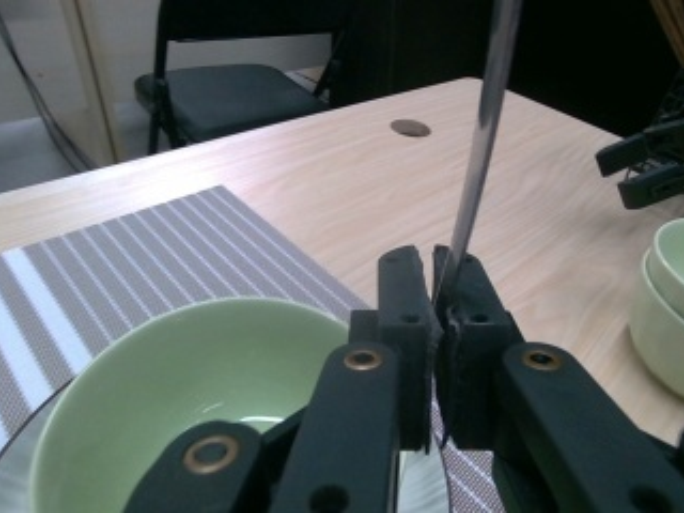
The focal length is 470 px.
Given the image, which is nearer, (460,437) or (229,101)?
(460,437)

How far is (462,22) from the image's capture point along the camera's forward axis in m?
1.33

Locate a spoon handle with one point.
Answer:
(484, 137)

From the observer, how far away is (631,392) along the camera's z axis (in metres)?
0.28

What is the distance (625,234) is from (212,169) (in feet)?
1.28

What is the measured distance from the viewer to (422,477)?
0.20m

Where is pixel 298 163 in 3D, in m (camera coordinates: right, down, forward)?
(-0.042, -0.091, 0.459)

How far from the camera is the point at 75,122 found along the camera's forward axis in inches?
56.43

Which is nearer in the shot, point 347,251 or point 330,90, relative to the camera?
point 347,251

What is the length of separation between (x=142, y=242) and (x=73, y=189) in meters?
0.10

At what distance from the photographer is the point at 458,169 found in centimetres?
47.9

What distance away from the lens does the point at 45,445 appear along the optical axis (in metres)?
0.16

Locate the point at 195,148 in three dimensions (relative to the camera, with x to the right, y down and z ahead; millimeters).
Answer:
(-141, -105, 465)

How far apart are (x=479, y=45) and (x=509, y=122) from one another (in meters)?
0.86

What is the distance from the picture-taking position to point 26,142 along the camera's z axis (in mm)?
1535

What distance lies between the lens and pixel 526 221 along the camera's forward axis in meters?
0.42

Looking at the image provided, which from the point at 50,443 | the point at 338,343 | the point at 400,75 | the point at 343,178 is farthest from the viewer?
the point at 400,75

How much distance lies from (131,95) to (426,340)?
1.63 meters
